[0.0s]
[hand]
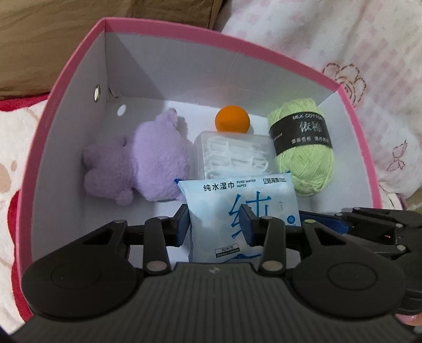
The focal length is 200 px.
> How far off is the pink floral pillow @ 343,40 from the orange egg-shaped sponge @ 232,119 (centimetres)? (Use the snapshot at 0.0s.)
18.9 centimeters
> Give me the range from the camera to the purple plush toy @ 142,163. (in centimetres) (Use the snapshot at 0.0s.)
15.9 centimeters
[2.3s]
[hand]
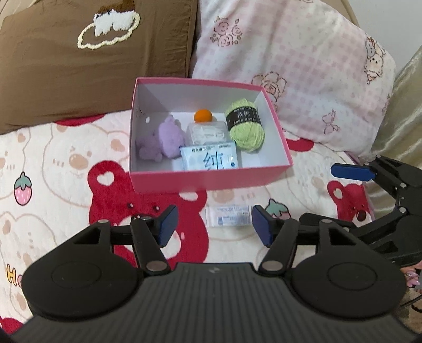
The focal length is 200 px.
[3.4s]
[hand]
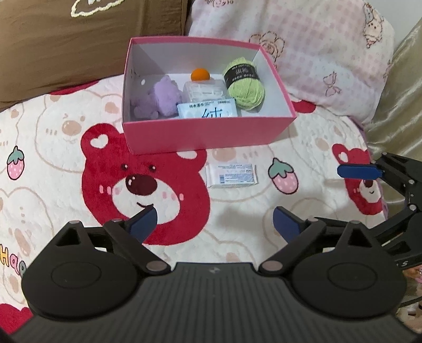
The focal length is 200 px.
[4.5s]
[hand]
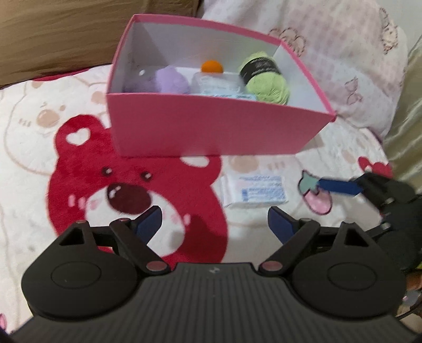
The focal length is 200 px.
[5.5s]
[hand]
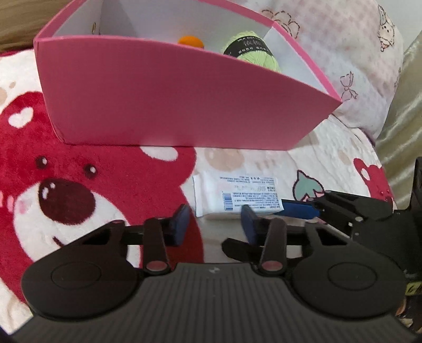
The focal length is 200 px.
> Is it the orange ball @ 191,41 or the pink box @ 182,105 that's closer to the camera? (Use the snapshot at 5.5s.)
the pink box
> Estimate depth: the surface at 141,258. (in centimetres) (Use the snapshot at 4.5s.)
6.4 centimeters
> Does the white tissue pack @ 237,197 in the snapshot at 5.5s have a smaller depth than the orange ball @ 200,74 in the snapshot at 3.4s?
yes
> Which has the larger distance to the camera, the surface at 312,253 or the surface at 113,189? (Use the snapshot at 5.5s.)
the surface at 113,189
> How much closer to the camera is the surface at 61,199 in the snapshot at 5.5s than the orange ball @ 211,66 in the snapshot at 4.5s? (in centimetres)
19.6 centimeters
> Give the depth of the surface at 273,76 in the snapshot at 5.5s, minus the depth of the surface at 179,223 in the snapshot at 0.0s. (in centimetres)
2.6 centimeters
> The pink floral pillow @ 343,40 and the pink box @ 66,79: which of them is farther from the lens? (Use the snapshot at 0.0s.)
the pink floral pillow
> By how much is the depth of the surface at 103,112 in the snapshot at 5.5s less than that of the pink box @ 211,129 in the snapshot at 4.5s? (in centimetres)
8.9 centimeters
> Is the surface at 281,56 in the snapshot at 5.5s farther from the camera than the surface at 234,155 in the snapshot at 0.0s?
yes
